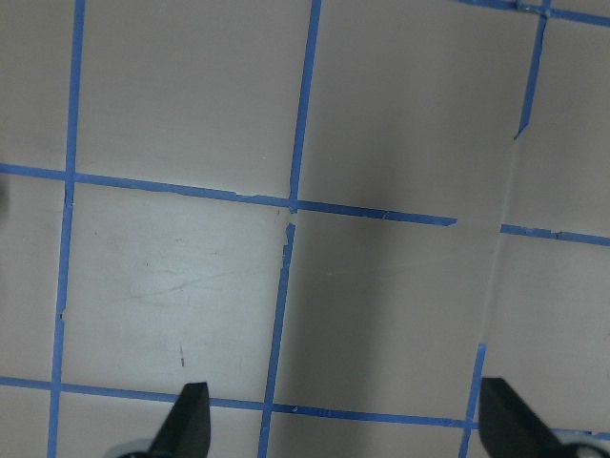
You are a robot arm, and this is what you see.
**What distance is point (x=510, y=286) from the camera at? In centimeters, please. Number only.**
51

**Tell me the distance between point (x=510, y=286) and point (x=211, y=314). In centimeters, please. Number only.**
34

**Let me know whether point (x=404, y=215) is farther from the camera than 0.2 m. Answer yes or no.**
Yes.

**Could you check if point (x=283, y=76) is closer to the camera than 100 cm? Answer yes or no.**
Yes.

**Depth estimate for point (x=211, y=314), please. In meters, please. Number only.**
0.50

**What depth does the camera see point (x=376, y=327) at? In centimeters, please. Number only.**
51

